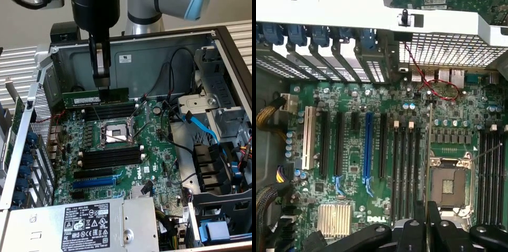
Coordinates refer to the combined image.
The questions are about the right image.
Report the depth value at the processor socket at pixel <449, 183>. approx. 298 millimetres
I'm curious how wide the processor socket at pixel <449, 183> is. approx. 49 millimetres
